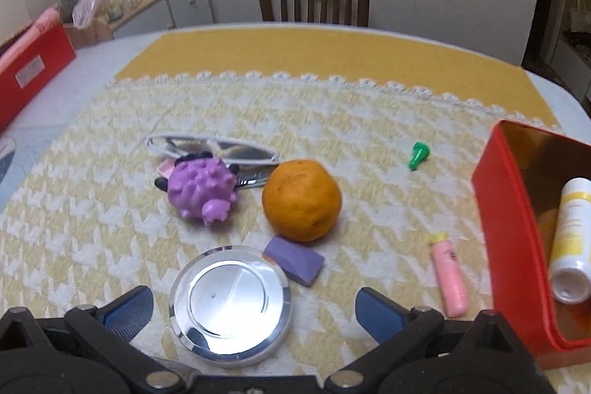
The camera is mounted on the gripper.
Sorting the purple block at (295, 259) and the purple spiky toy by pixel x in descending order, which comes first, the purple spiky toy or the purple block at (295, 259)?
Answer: the purple block
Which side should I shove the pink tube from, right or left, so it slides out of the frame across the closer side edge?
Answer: left
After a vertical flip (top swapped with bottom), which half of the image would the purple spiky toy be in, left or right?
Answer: left
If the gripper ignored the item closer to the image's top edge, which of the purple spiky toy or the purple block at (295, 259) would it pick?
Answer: the purple block
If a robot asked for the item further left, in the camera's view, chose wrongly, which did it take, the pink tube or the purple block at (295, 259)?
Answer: the pink tube
